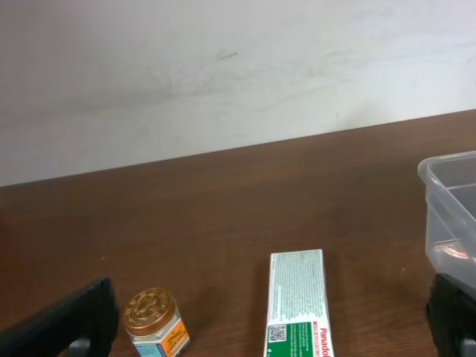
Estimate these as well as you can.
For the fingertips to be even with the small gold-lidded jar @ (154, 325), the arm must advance 95 mm.
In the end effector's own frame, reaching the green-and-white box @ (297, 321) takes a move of 18 mm right, 135 mm down and 103 mm forward.
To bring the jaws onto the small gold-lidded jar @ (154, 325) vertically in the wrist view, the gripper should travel 130 mm down.
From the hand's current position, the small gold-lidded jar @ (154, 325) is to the left.
